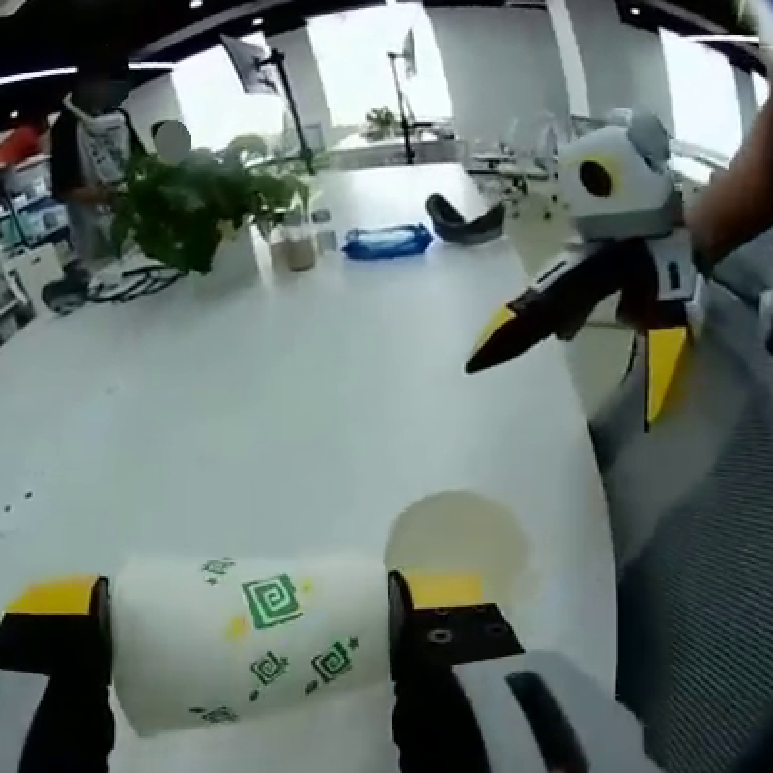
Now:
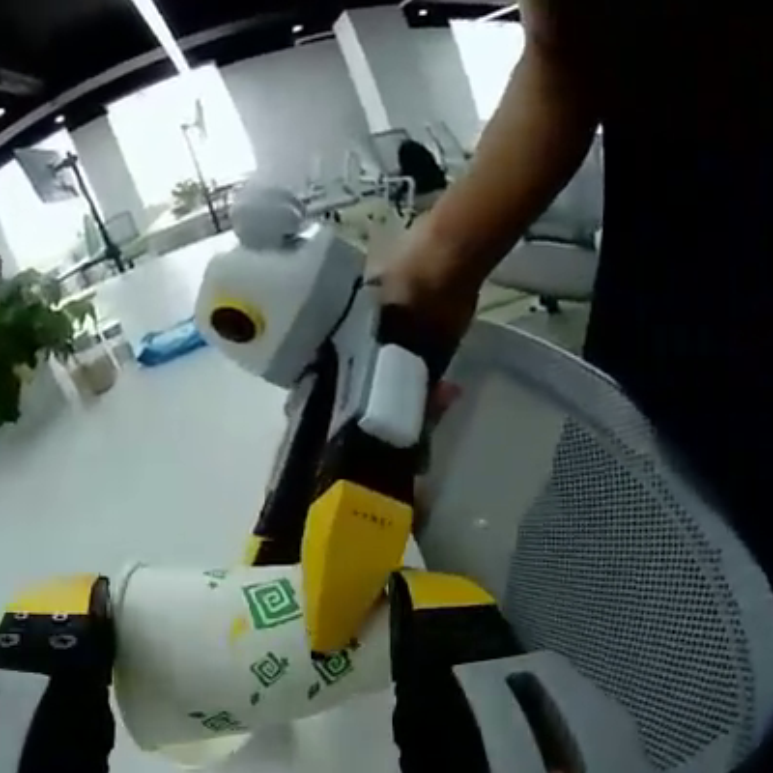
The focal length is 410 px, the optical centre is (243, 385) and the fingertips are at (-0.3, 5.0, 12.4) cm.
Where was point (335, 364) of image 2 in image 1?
[648, 261]
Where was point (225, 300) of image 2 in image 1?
[594, 156]
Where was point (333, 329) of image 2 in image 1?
[660, 235]
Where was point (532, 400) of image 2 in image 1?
[726, 375]
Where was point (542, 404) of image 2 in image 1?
[732, 380]
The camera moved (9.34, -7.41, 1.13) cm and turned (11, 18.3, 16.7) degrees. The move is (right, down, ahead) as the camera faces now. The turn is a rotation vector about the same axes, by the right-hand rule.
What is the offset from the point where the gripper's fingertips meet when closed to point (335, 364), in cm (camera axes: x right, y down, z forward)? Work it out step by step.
Same point in image 1: (648, 261)
Lens distortion: too large to triangulate
Depth ≈ 19.6 cm
Right of the camera = (x − centre x) × depth / focal length = (335 − 243) × 19.6 / 410 = 4.4 cm
Down from the camera = (y − centre y) × depth / focal length = (364 − 385) × 19.6 / 410 = -1.0 cm
Offset = (right, down, depth) − fingertips = (4.4, -1.0, 19.6) − (-0.3, 5.0, 12.4) = (4.7, -6.0, 7.2) cm
Would closing now pinch that exact spot? no
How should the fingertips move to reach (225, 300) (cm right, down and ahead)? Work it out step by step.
Same point in image 1: (594, 156)
Lens distortion: too large to triangulate
Depth ≈ 18.3 cm
Right of the camera = (x − centre x) × depth / focal length = (225 − 243) × 18.3 / 410 = -0.8 cm
Down from the camera = (y − centre y) × depth / focal length = (300 − 385) × 18.3 / 410 = -3.8 cm
Offset = (right, down, depth) − fingertips = (-0.8, -3.8, 18.3) − (-0.3, 5.0, 12.4) = (-0.5, -8.8, 5.9) cm
Would closing now pinch that exact spot? no
